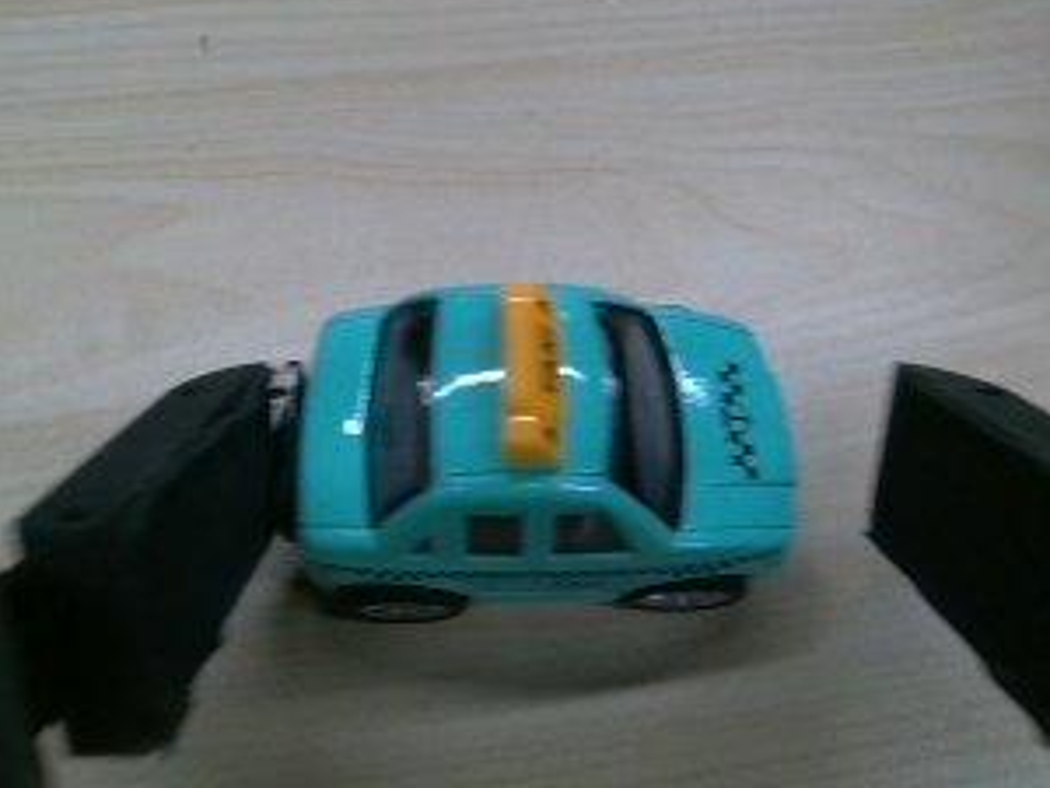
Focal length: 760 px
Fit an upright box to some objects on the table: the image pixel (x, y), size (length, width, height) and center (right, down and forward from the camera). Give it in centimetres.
1. turquoise toy taxi car: [456, 446], [5.8, 3.6, 3.1], [0.2, 0.8, 9.8] cm

